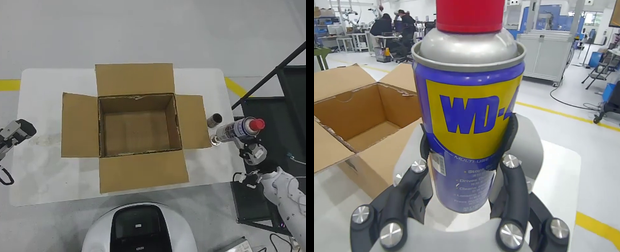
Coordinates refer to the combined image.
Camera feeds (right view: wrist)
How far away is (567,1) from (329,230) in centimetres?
478.5

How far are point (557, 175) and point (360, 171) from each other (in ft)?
1.535

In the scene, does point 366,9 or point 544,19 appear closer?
point 544,19

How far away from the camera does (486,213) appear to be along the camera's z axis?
0.333 m

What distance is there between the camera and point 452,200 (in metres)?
0.132

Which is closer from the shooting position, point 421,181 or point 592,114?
point 421,181

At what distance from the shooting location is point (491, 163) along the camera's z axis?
4.38 inches

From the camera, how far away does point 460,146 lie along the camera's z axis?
0.310ft

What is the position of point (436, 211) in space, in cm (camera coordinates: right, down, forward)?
(-6.7, 18.4, 33.2)

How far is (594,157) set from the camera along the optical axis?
144.5 centimetres

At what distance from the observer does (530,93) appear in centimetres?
272.7

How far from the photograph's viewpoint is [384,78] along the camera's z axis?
0.534 meters

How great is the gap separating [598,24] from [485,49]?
22.377 feet

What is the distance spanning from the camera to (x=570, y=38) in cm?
274.2

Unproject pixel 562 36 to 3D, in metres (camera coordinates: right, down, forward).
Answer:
(1.682, -1.579, 2.775)

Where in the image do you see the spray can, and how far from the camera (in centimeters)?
(469, 90), 7.2 centimeters

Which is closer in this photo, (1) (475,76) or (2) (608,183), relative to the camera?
(1) (475,76)

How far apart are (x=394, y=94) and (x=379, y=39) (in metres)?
5.010
